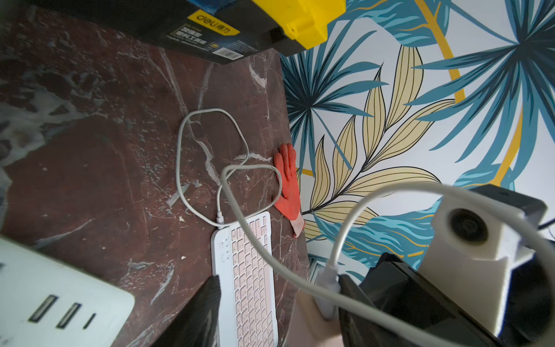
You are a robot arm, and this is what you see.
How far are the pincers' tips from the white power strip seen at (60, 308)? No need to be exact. 13 centimetres
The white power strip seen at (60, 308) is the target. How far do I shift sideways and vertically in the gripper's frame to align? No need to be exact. left by 13 centimetres / down by 3 centimetres
